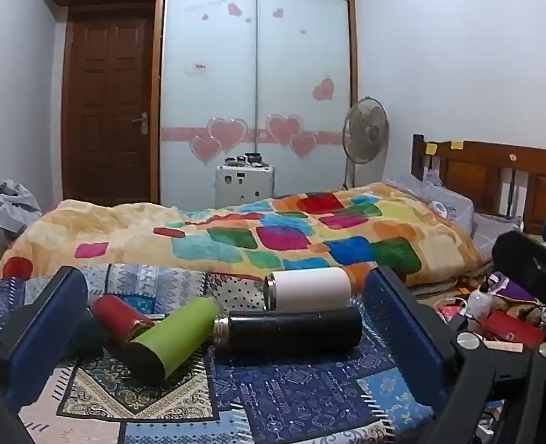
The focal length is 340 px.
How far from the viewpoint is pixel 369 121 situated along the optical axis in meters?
2.026

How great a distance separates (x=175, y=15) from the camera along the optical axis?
200.2 centimetres

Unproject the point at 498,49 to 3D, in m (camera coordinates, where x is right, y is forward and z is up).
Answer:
(1.090, 1.135, 0.725)

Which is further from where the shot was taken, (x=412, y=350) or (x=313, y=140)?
(x=313, y=140)

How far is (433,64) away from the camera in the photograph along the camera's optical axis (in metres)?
1.615

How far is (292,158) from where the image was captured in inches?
98.25

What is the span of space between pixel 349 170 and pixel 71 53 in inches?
103.43

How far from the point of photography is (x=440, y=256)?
1053mm

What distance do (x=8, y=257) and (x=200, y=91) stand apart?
1.849m

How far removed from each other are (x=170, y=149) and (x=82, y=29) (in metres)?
1.553

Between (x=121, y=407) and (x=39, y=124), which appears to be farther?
(x=39, y=124)

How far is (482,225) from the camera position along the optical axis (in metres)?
1.279

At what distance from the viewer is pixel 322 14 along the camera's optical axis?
7.434 ft

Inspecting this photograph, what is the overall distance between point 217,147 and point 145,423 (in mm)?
2194

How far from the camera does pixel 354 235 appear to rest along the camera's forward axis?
3.676ft

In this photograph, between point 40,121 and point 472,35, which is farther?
point 40,121

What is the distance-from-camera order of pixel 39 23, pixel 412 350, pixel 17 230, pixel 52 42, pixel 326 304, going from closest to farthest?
pixel 412 350, pixel 326 304, pixel 17 230, pixel 39 23, pixel 52 42

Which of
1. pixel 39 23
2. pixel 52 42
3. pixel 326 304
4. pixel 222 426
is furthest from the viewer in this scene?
pixel 52 42

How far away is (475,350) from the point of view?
0.232 feet

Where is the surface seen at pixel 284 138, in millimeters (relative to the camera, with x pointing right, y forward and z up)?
(95, 2444, 621)

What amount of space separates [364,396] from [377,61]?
2.356 meters

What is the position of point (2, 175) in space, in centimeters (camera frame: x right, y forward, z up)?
(-171.5, 161.1, 23.6)

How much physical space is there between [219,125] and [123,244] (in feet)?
5.519
